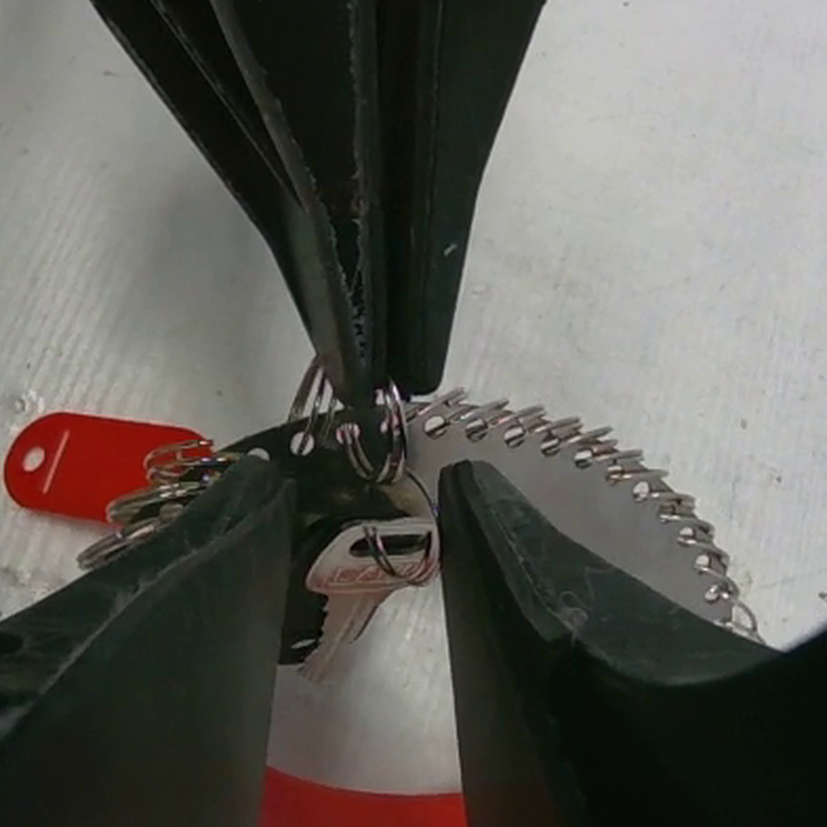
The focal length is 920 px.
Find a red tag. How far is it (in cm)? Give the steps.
Location: (74, 466)
Edges: (94, 518), (107, 420)
Size in pixels = √((107 - 94)² + (518 - 420)²) = 99 px
Physical size ≈ 2.1 cm
Depth = focal length × physical size / size in pixels = 920 × 2.1 / 99 = 19.5 cm
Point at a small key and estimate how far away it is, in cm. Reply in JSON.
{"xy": [396, 541], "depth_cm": 15.8}
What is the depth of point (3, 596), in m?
0.189
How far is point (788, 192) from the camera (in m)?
0.249
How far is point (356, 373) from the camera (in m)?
0.131
